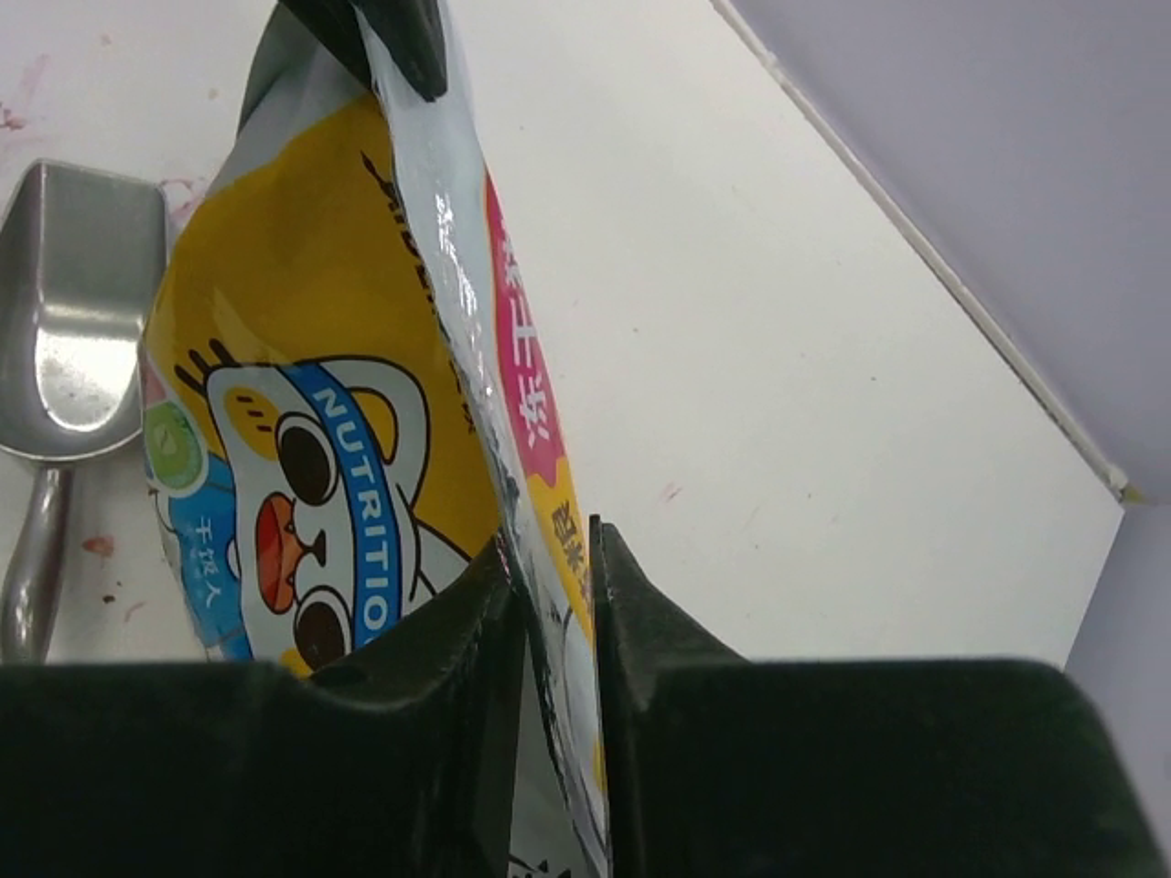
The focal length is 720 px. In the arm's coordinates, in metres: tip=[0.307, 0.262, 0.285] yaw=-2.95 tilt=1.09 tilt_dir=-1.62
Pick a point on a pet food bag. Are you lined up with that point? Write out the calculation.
Pet food bag: at (352, 416)
Going straight down, the gripper lands at: (368, 556)
Gap right in the image ≈ -0.038 m
Gap up in the image ≈ 0.030 m
Image right, in the arm's axes = (cos(yaw), sin(yaw)) = (cos(-2.95), sin(-2.95)) = (-0.982, -0.190)
Image up, in the arm's axes = (-sin(yaw), cos(yaw)) = (0.190, -0.982)
Move = gap right * image right + gap up * image up = -0.038 * (-0.982, -0.190) + 0.030 * (0.190, -0.982) = (0.043, -0.022) m
Target = tip + move = (0.307, 0.262) + (0.043, -0.022) = (0.350, 0.240) m
Length of the move = sqrt(0.043^2 + (-0.022)^2) = 0.048 m
Lined up (within 0.02 m)? 0.048 >= 0.02, so no
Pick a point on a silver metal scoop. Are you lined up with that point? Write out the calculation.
Silver metal scoop: at (83, 236)
Going straight down, the gripper lands at: (368, 556)
Gap right in the image ≈ -0.140 m
Gap up in the image ≈ 0.147 m
Image right, in the arm's axes = (cos(yaw), sin(yaw)) = (cos(-2.95), sin(-2.95)) = (-0.982, -0.190)
Image up, in the arm's axes = (-sin(yaw), cos(yaw)) = (0.190, -0.982)
Move = gap right * image right + gap up * image up = -0.140 * (-0.982, -0.190) + 0.147 * (0.190, -0.982) = (0.165, -0.118) m
Target = tip + move = (0.307, 0.262) + (0.165, -0.118) = (0.472, 0.144) m
Length of the move = sqrt(0.165^2 + (-0.118)^2) = 0.203 m
Lined up (within 0.02 m)? 0.203 >= 0.02, so no
